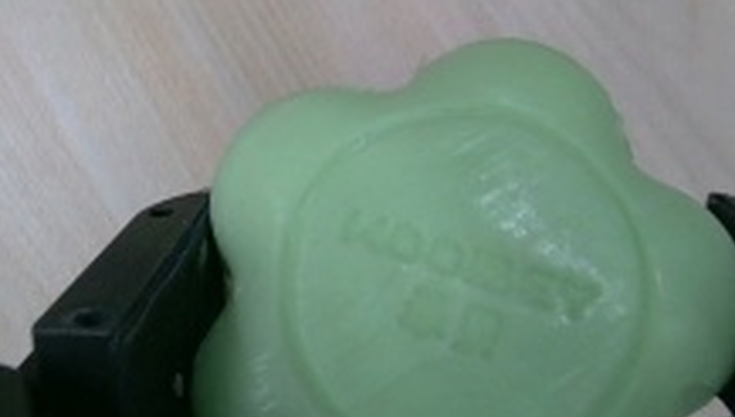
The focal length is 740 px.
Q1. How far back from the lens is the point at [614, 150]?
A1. ~7.6 cm

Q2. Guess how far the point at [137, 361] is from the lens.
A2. ~6.9 cm

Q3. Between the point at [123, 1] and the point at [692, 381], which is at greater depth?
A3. The point at [123, 1]

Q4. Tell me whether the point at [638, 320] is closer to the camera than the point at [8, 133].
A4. Yes

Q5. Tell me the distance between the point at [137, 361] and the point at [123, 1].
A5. ~11.5 cm

